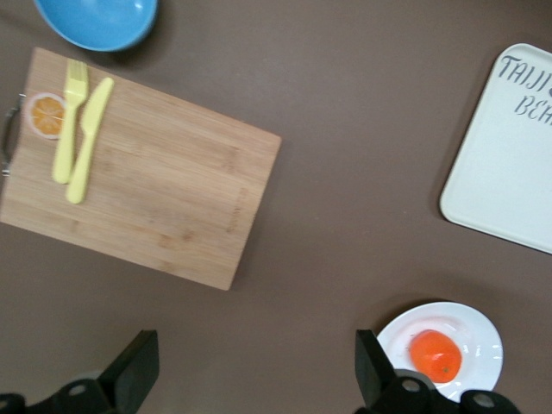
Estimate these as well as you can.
[request] Roughly how far is the point at (62,47) from the point at (12,178) in the actual scene? Roughly is fine.
[reply] 185 millimeters
[request] Give me the range from the camera to the point at (282,122). Roughly is fine.
[reply] 465 millimeters
[request] Work out how far the point at (62,47) is from the camera's viewpoint. Roughly is fine.
[reply] 424 millimeters
[request] How far away from the viewer does the point at (448,204) sit? Roughly is fine.
[reply] 504 millimeters
[request] depth of the point at (489,317)
Roughly is fine.
[reply] 551 millimeters
[request] Need depth of the point at (12,178) from the camera. Roughly is fine.
[reply] 440 millimeters
